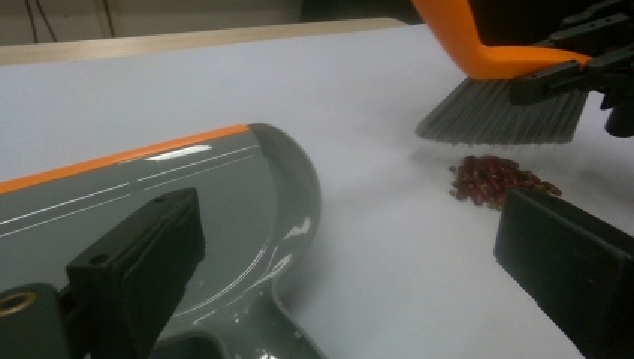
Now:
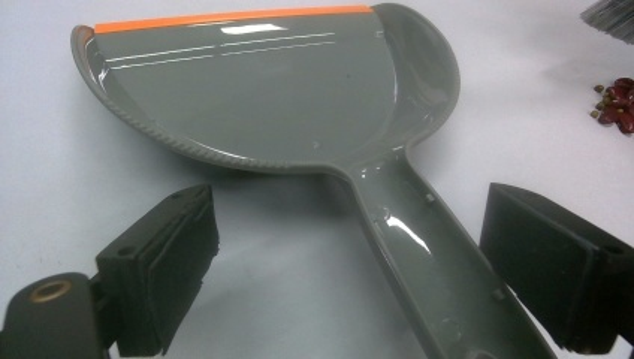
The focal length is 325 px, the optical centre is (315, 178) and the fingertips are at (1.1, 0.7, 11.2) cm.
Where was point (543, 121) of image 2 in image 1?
[413, 208]
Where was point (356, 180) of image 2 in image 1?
[225, 334]
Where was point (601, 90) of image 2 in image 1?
[455, 169]
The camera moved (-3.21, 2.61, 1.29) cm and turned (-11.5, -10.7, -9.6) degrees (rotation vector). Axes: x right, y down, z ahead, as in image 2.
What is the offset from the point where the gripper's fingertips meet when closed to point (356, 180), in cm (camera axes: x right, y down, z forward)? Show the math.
Match in image 1: (225, 334)
Lens distortion: small
Corrected for the turn = (225, 334) rotated by (11.5, 10.7, 9.6) degrees = (275, 246)
Shift in x = 275 - 356 = -81 px
Pixels from centre = 275 - 315 = -40 px
Depth = (focal length · move right - pixels from centre · move ahead) / shift = (325 · (-3.21) - (-40) · 1.29) / (-81) = (-1043.25 - (-51.6)) / (-81) = -991.65 / (-81) = 12.2 cm
Right of the camera = (x - centre x) · depth / focal length = (356 - 315) · 12.2 / 325 = 1.5 cm
Down from the camera = (y - centre y) · depth / focal length = (180 - 178) · 12.2 / 325 = 0.1 cm
Offset = (right, down, depth) - fingertips = (1.5, 0.1, 12.2) - (1.1, 0.7, 11.2) = (0.4, -0.6, 1.0) cm
If I closed now, would that point be between the fingertips? maybe
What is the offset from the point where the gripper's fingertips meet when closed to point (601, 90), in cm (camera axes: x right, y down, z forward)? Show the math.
Match in image 1: (455, 169)
Lens distortion: small
Corrected for the turn = (455, 169) rotated by (11.5, 10.7, 9.6) degrees = (543, 130)
Shift in x = 543 - 601 = -58 px
Pixels from centre = 543 - 315 = 228 px
Depth = (focal length · move right - pixels from centre · move ahead) / shift = (325 · (-3.21) - 228 · 1.29) / (-58) = (-1043.25 - 294.12) / (-58) = -1337.37 / (-58) = 23.1 cm
Right of the camera ≈ 20.6 cm
Down from the camera ≈ -6.4 cm
Offset = (right, down, depth) - fingertips = (20.6, -6.4, 23.1) - (1.1, 0.7, 11.2) = (19.5, -7.1, 11.9) cm
If I closed now, would that point be between the fingertips? no
